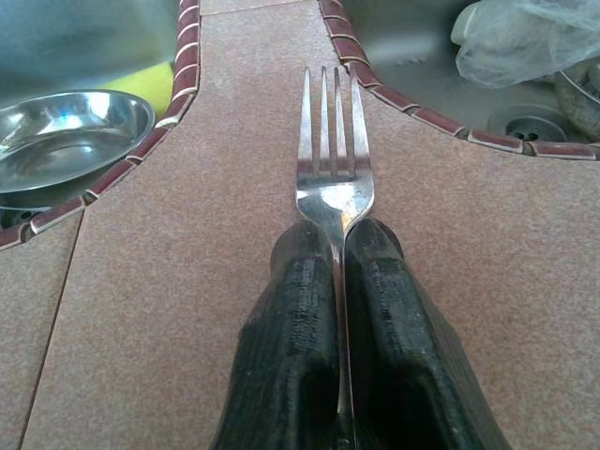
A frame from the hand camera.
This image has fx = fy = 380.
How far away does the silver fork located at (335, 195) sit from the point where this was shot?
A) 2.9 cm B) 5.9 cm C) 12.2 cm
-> C
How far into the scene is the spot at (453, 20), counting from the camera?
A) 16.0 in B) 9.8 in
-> A
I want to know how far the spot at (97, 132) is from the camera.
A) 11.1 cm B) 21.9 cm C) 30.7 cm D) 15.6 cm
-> C
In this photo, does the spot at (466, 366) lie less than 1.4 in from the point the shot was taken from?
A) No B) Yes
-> A
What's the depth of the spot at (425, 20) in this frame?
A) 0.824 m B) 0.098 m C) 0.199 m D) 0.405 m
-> D
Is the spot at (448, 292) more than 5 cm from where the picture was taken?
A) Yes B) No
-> A
